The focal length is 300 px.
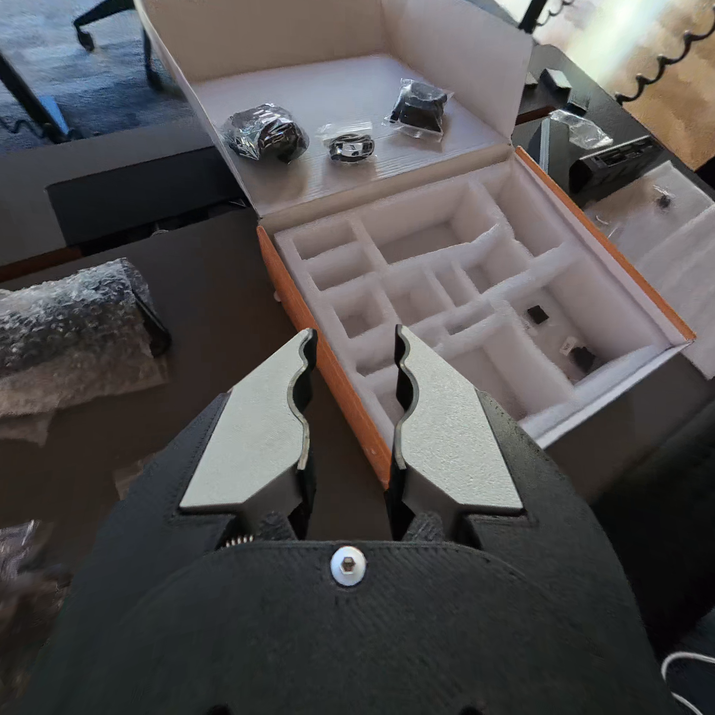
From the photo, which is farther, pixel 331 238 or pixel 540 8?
pixel 540 8

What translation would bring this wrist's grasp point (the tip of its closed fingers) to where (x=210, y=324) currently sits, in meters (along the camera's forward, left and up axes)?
(0.169, 0.157, 0.021)

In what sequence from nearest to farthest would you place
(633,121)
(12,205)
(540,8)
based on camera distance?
(12,205) → (633,121) → (540,8)

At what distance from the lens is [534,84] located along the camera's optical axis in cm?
55.2

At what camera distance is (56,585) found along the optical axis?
0.228 meters

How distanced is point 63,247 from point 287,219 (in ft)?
0.845

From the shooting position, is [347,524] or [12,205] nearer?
[347,524]

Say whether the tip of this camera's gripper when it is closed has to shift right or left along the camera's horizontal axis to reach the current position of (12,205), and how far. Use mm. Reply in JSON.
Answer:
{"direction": "left", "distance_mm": 388}

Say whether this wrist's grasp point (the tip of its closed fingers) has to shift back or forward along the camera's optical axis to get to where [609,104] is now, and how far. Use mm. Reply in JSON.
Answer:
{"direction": "forward", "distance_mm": 427}

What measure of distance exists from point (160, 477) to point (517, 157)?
1.535 feet

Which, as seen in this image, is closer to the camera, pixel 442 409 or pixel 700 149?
pixel 442 409

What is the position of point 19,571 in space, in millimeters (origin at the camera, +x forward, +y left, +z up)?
(224, 253, -160)

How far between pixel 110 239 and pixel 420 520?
44.7 centimetres

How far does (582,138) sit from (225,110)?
1.902ft

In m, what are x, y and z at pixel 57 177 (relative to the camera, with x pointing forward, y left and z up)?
(0.359, 0.358, 0.215)

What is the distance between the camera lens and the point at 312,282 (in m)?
0.272

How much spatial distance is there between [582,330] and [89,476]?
0.539 meters

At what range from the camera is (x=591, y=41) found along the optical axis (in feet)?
6.837

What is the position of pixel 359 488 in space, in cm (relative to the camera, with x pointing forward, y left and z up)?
(28.6, -0.2, -12.5)

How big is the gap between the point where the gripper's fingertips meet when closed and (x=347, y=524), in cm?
20.7

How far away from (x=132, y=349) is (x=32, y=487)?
0.454 feet

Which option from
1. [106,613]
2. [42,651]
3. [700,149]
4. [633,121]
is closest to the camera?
[106,613]

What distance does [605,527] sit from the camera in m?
0.291

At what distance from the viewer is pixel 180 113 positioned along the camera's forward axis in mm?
1349

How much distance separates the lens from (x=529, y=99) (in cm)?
54.9

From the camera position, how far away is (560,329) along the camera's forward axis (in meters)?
0.372

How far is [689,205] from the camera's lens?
1.637 ft
